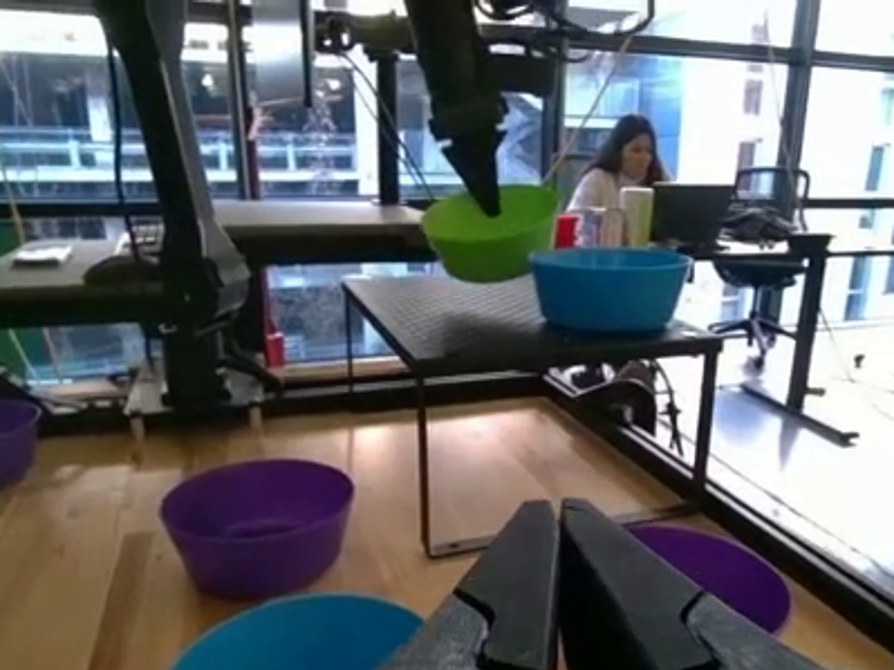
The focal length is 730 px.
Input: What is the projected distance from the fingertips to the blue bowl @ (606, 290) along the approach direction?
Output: 39 cm
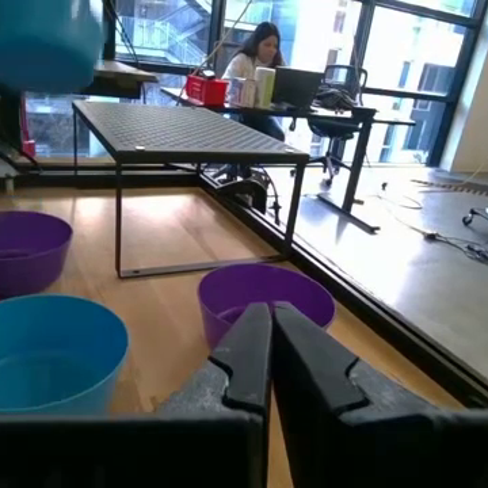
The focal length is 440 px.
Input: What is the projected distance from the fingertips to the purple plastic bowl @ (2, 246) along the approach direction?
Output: 35 cm
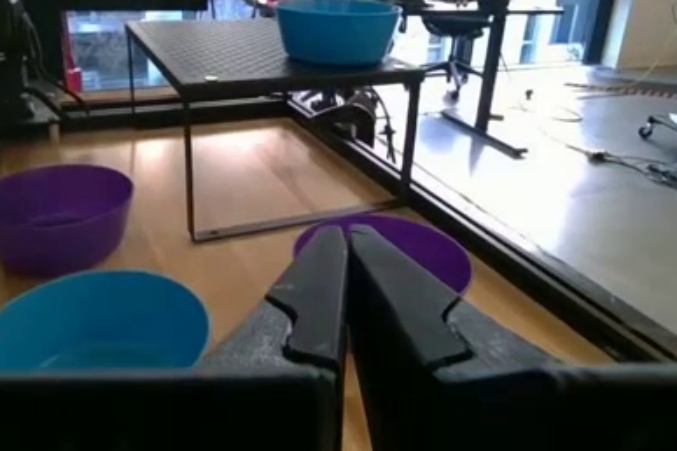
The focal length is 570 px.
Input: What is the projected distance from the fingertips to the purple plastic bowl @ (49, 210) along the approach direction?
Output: 35 cm
